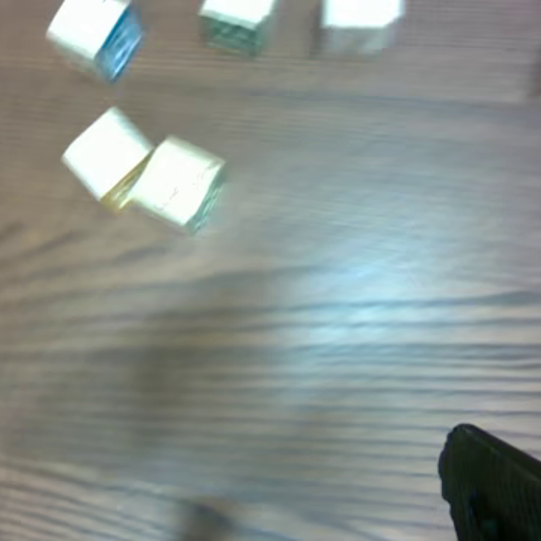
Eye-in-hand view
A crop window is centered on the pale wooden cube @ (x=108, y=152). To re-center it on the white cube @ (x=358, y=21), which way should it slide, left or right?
right

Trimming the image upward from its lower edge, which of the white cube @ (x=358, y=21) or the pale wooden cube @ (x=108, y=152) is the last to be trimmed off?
the white cube

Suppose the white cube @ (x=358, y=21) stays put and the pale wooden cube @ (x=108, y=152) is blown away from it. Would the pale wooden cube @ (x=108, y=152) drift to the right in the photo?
no

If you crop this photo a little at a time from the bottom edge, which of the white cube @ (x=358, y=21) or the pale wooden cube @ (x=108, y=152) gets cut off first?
the pale wooden cube

